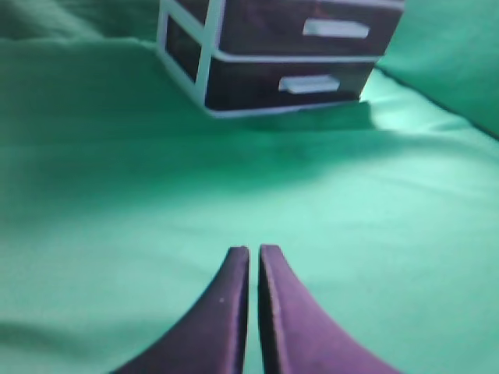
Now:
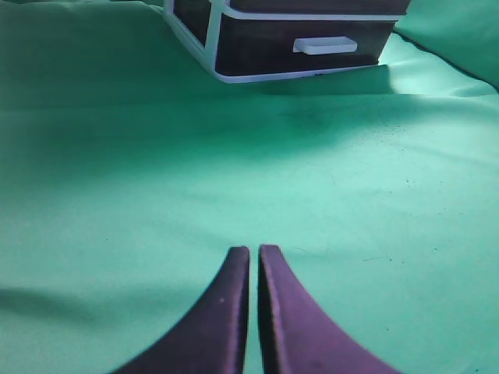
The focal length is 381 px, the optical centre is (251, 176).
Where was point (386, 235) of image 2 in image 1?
[366, 267]
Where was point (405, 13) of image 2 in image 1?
[384, 54]
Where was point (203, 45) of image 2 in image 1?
[193, 82]
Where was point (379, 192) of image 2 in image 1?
[360, 225]
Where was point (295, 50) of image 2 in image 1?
[280, 88]
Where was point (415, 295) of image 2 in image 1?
[394, 326]
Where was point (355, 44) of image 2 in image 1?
[337, 83]
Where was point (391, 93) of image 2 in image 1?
[371, 128]
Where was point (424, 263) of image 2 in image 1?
[402, 294]
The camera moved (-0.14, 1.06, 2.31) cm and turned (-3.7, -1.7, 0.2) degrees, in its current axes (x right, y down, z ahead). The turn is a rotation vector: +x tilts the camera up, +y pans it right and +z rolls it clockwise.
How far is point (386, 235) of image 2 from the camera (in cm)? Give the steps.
Match in image 1: (366, 267)
Lens distortion: small
With the camera's turn undone = (366, 267) rotated by (3.7, 1.7, -0.2) degrees = (377, 242)
Disparity in x = 377 - 386 = -9 px, too small to triangulate
Depth ~ 41.0 cm
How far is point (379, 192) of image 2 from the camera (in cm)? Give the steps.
Match in image 1: (360, 225)
Lens distortion: small
With the camera's turn undone = (360, 225) rotated by (3.7, 1.7, -0.2) degrees = (372, 200)
Disparity in y = 200 - 192 = 8 px, too small to triangulate
Depth ~ 46.6 cm
